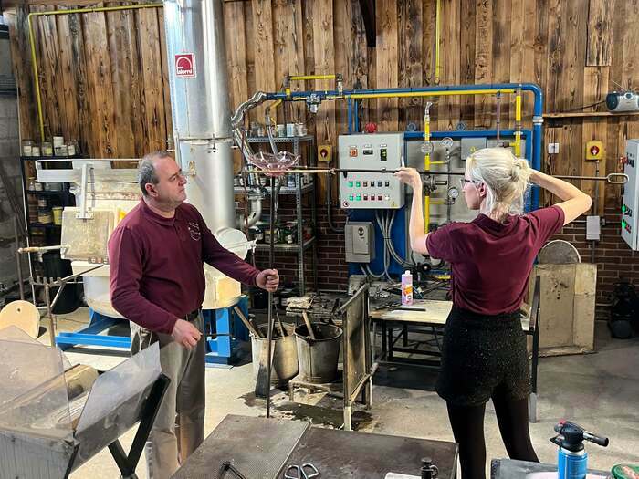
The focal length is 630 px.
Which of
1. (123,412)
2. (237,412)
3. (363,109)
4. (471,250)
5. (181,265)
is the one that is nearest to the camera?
(123,412)

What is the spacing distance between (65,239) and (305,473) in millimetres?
3387

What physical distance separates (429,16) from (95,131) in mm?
3286

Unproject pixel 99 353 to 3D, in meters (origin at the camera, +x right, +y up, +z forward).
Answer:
(-1.65, -0.86, 4.75)

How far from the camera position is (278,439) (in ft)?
6.03

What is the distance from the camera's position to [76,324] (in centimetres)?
545

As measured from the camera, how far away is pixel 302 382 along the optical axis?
3.80 meters

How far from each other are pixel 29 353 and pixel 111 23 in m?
5.11

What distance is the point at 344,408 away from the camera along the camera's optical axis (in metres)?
3.28

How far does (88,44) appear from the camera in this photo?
5.96 metres

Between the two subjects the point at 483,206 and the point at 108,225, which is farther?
the point at 108,225

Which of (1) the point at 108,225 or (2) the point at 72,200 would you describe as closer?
(1) the point at 108,225

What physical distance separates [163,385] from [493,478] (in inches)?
34.7

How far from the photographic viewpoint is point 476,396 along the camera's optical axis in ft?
6.86

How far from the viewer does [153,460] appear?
261 cm

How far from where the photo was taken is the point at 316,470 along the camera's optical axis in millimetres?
1644

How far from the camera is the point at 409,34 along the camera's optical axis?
512 centimetres

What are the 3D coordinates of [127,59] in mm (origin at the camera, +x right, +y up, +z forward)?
(-1790, 1676, 5879)

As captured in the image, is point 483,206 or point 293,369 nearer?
point 483,206

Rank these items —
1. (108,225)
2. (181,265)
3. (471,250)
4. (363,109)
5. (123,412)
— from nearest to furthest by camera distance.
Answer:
(123,412)
(471,250)
(181,265)
(108,225)
(363,109)

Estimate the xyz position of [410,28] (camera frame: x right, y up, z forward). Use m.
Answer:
(0.74, 1.71, 5.11)

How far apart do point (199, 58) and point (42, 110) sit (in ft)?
10.2

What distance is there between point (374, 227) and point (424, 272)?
66 cm
